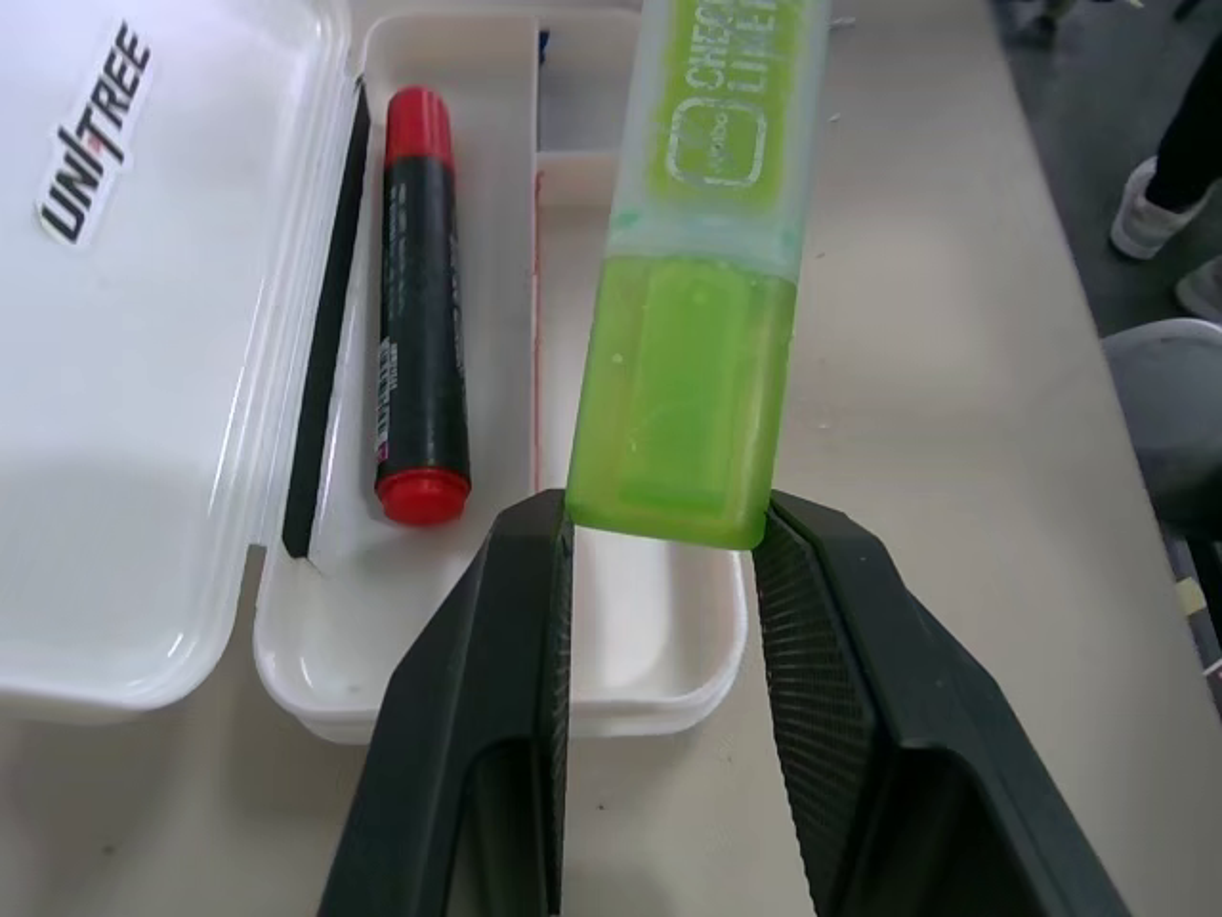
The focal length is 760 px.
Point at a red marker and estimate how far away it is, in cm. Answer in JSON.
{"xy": [417, 308], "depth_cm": 16.7}
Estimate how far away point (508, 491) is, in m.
0.15
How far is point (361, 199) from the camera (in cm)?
18.9
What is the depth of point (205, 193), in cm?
15.3
